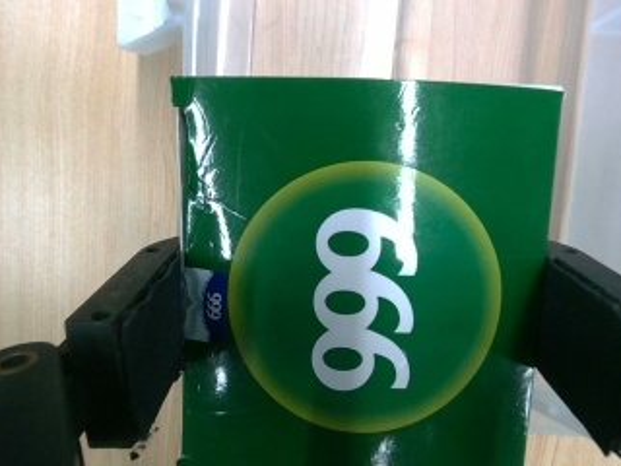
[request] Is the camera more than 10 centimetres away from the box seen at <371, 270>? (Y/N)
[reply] N
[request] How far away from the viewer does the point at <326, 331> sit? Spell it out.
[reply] eight centimetres
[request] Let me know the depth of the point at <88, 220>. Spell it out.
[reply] twenty-three centimetres
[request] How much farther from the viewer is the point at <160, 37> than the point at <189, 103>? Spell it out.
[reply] seven centimetres
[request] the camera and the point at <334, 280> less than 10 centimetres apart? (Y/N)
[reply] Y
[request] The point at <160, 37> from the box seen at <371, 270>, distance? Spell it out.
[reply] twelve centimetres
